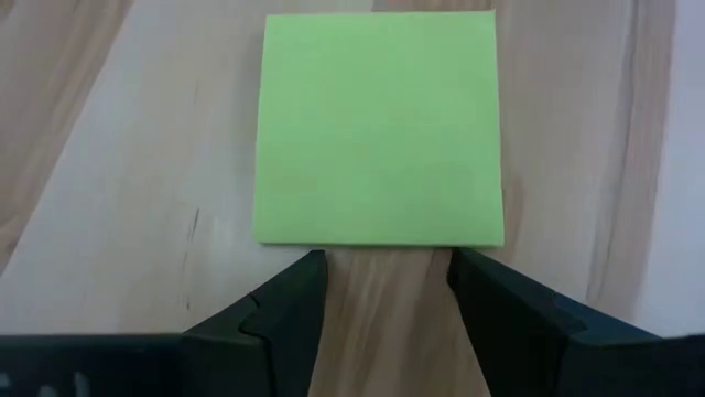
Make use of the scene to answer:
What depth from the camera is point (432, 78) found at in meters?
0.112

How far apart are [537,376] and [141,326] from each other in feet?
0.382

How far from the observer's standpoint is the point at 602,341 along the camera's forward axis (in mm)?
55

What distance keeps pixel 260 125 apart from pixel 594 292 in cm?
12.1

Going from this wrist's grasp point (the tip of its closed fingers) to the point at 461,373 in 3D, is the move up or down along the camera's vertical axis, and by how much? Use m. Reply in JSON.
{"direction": "down", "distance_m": 0.033}

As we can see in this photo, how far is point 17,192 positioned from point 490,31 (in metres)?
0.172

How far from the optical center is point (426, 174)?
108 millimetres

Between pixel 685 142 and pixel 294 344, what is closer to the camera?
pixel 294 344

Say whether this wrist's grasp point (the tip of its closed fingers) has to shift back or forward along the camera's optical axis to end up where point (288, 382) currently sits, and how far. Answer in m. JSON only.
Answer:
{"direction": "back", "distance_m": 0.041}

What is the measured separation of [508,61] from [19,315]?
7.51 inches

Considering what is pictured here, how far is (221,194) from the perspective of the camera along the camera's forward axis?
124 mm

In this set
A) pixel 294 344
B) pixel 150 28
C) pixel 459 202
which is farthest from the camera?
pixel 150 28

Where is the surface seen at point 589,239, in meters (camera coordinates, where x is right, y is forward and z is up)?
(0.079, 0.119, -0.013)

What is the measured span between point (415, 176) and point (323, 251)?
0.118 ft

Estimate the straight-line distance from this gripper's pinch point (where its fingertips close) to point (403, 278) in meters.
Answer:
0.008

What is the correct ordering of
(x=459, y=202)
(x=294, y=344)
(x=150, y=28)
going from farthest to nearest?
(x=150, y=28) → (x=459, y=202) → (x=294, y=344)

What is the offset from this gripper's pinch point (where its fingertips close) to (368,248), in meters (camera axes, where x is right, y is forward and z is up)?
(-0.006, 0.005, 0.004)

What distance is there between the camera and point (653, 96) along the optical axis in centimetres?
12.7

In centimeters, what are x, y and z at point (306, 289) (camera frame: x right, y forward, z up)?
(-1.1, 8.0, -1.9)

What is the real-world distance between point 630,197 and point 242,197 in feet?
0.438

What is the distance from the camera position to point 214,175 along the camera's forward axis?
0.125 meters

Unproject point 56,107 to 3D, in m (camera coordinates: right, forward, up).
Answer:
(-0.111, 0.131, 0.035)

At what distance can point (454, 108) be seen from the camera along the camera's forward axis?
0.110 m

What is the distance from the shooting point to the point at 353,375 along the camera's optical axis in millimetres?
109

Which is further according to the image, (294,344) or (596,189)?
(596,189)

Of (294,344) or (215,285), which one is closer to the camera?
(294,344)

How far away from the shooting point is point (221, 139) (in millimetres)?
128
